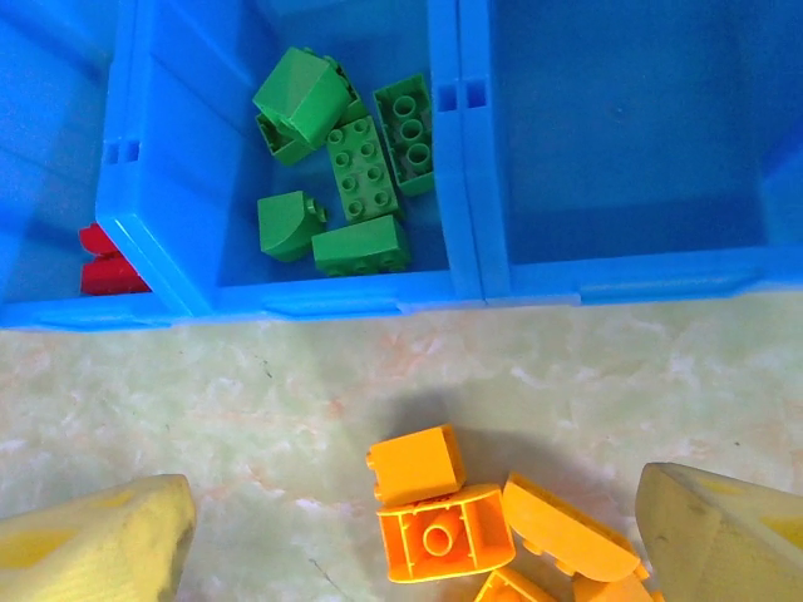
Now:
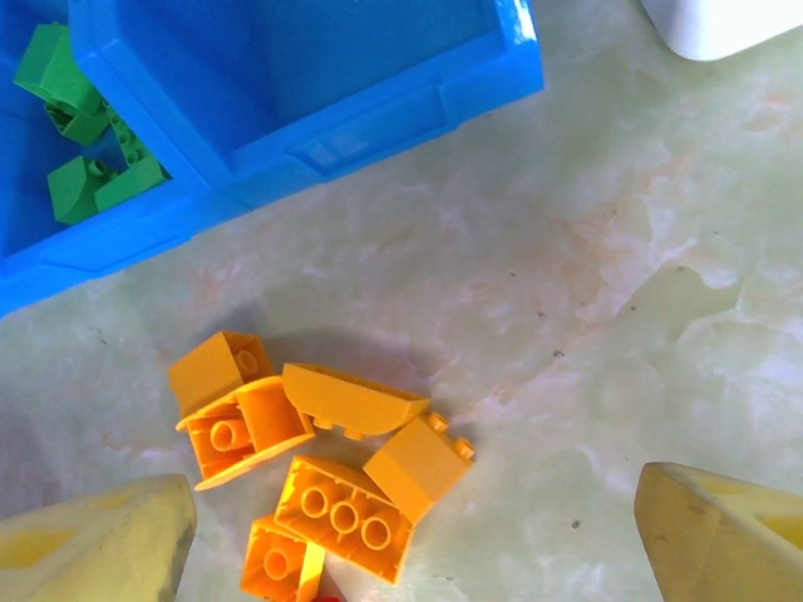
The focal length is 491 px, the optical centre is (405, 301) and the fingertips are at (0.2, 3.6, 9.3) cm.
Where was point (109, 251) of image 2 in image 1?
[325, 308]
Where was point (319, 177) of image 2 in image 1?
[576, 302]
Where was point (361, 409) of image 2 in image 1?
[587, 552]
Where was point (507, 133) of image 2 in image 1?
[756, 304]
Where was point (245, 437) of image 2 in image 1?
[464, 549]
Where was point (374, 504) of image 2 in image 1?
out of view
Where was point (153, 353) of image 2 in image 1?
[326, 403]
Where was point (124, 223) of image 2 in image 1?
[366, 297]
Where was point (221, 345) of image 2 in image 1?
[439, 442]
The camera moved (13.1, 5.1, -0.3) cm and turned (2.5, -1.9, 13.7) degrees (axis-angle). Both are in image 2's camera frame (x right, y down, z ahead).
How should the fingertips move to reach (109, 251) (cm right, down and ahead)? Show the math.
Match in image 1: (325, 308)
Lens distortion: small
With the camera's turn undone = (325, 308) rotated by (-2.5, 1.9, -13.7) degrees = (348, 346)
Parallax in x = 348 − 109 = 239 px
Pixels from centre = 348 − 405 = -57 px
Depth = (focal length × move right − pixels from centre × move ahead) / parallax = (491 × 13.1 − (-57) × (-0.3)) / 239 = (6432.1 − 17.1) / 239 = 6415 / 239 = 26.8 cm
Right of the camera ≈ -16.3 cm
Down from the camera ≈ -2.8 cm
Offset = (right, down, depth) − fingertips = (-16.3, -2.8, 26.8) − (0.2, 3.6, 9.3) = (-16.5, -6.4, 17.5) cm
Between the fingers? no
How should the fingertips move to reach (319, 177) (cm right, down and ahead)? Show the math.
Match in image 1: (576, 302)
Lens distortion: small
With the camera's turn undone = (576, 302) rotated by (-2.5, 1.9, -13.7) degrees = (592, 280)
Parallax in x = 592 − 319 = 273 px
Pixels from centre = 592 − 405 = 187 px
Depth = (focal length × move right − pixels from centre × move ahead) / parallax = (491 × 13.1 − 187 × (-0.3)) / 273 = (6432.1 − (-56.1)) / 273 = 6488.2 / 273 = 23.8 cm
Right of the camera = (x − centre x) × depth / focal length = (319 − 405) × 23.8 / 491 = -4.2 cm
Down from the camera = (y − centre y) × depth / focal length = (177 − 301) × 23.8 / 491 = -6.0 cm
Offset = (right, down, depth) − fingertips = (-4.2, -6.0, 23.8) − (0.2, 3.6, 9.3) = (-4.4, -9.6, 14.5) cm
Between the fingers? no
